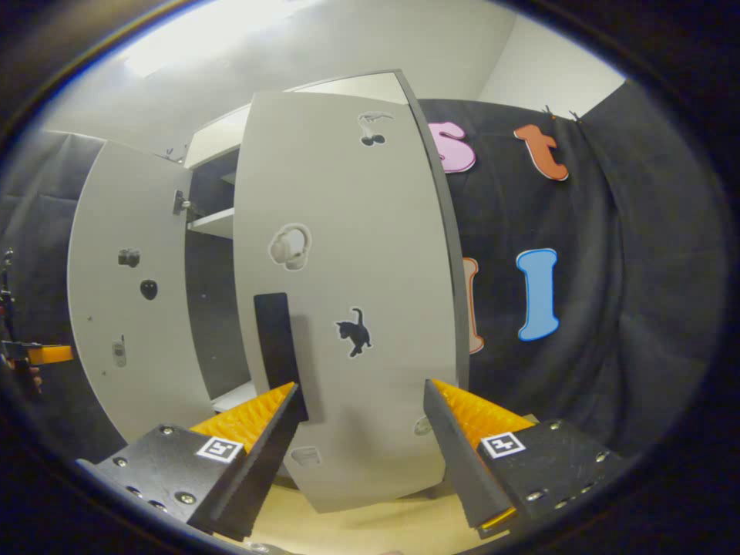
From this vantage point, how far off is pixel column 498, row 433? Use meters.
~0.075 meters
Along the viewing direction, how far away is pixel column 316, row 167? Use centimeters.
~27.0 centimeters
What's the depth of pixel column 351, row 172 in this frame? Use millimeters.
~283 millimeters
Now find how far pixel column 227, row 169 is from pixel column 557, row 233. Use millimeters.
~1000 millimeters
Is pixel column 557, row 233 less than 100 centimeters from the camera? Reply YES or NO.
YES
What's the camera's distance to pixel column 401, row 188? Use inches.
~11.9 inches
